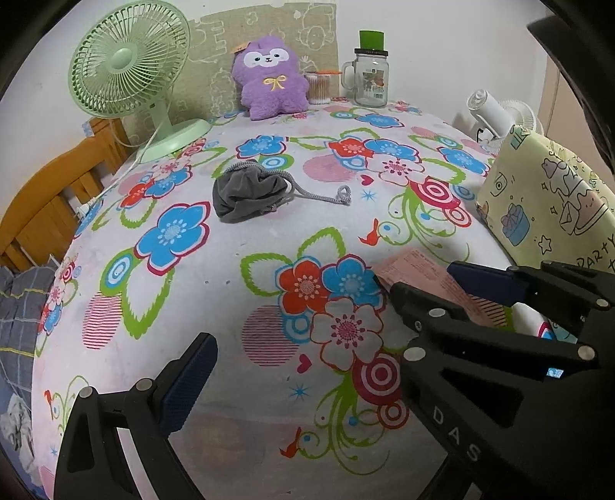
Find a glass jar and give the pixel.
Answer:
(370, 83)

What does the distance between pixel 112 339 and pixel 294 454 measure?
0.506 feet

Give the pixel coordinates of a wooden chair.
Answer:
(44, 200)

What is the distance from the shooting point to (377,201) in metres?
0.204

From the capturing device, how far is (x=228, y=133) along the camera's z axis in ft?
1.235

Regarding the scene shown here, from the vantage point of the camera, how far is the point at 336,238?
17.6cm

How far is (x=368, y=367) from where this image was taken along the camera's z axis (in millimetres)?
111

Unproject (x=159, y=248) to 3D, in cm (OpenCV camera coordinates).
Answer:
(-13.5, -0.4, 18.7)

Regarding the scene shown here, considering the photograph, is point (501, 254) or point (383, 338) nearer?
point (383, 338)

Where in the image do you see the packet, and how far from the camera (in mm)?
(415, 265), 142 mm

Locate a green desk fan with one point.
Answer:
[130, 60]

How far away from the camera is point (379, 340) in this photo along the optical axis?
0.121m

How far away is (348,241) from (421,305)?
8.4 centimetres

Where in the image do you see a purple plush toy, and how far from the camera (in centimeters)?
(271, 81), 37.1 centimeters

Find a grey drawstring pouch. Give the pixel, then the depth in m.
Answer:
(246, 196), 0.179 m

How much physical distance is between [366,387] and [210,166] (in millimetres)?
304

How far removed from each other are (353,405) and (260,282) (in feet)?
0.312

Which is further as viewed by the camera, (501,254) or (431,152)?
(431,152)

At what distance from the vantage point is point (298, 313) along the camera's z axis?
0.449 feet

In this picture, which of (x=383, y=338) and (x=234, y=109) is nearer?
(x=383, y=338)

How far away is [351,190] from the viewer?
0.217 metres

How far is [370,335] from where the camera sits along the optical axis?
0.124m

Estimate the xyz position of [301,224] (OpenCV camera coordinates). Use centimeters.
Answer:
(-0.4, -2.0, 18.9)
